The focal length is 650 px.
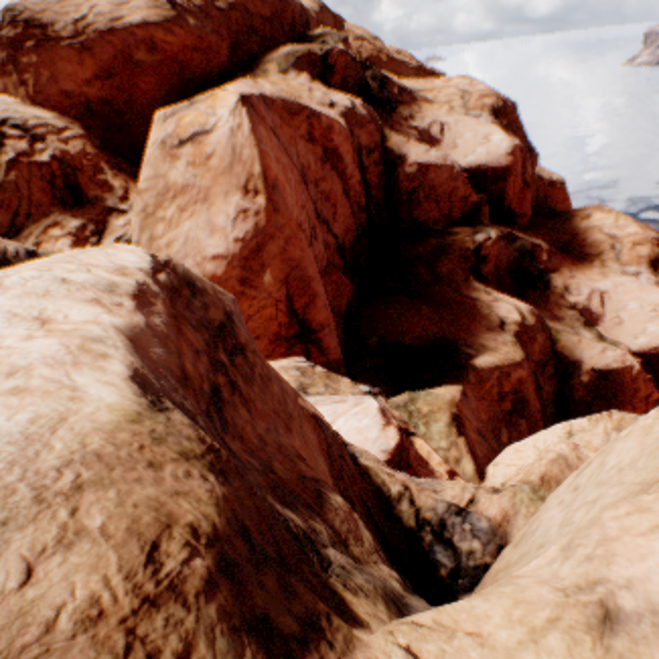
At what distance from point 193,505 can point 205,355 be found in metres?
1.42

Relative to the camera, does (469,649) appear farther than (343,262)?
No

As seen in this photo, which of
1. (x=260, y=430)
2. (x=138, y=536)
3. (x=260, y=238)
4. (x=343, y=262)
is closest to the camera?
(x=138, y=536)

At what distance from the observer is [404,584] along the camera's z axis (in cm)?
234

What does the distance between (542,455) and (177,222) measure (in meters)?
26.0

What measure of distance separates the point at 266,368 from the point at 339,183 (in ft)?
108

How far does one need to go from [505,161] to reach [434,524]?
40964mm

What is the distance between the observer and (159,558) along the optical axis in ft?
3.92

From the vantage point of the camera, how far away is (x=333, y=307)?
30861 millimetres

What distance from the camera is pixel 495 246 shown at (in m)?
37.1

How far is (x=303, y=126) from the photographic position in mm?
33468

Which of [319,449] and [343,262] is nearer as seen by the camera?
[319,449]

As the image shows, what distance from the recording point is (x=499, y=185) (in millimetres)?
43199

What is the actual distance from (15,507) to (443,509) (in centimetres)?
406

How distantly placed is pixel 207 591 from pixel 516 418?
96.6ft

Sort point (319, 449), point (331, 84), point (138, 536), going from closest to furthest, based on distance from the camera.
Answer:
1. point (138, 536)
2. point (319, 449)
3. point (331, 84)

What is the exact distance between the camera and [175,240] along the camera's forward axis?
2892 cm

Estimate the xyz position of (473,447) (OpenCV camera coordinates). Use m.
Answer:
(5.19, 4.28, 22.71)

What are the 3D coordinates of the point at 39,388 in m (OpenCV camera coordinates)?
(-0.70, 0.15, 1.60)

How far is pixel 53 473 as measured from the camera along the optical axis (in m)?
1.32

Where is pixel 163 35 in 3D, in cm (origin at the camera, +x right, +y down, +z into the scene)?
(-875, -1529, 3797)

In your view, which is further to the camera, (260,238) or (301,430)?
(260,238)

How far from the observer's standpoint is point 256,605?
1.26 metres
